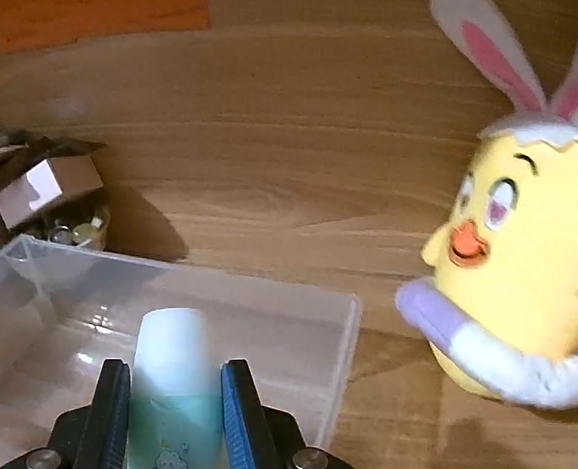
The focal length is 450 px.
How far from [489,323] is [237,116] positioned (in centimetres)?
24.3

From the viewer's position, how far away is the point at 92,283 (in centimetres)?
30.4

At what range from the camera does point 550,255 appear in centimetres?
21.4

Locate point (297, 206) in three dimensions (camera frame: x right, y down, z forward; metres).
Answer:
(0.008, -0.024, 0.388)

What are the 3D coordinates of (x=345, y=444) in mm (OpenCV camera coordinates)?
(40, 125, 255)

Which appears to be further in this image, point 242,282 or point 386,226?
point 386,226

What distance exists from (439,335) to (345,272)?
0.174m

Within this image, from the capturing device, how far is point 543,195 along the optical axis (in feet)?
0.719

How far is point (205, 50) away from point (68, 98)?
0.457 ft

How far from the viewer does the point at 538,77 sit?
0.881 ft

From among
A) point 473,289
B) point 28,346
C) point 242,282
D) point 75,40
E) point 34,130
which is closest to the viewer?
point 473,289

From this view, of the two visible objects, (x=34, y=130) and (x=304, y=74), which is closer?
(x=304, y=74)

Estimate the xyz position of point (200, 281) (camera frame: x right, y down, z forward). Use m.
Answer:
(-0.056, 0.029, 0.281)

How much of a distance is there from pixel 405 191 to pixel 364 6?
0.487ft

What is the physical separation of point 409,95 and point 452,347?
0.190 meters

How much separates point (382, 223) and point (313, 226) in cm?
6.0

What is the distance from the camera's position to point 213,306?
0.290 m

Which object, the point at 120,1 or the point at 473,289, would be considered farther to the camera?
the point at 120,1

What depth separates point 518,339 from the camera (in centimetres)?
21.9

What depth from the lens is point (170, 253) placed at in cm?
42.6

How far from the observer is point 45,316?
0.326 m

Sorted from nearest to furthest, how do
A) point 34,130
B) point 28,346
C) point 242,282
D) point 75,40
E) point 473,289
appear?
point 473,289 < point 242,282 < point 28,346 < point 75,40 < point 34,130

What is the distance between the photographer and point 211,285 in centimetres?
28.2
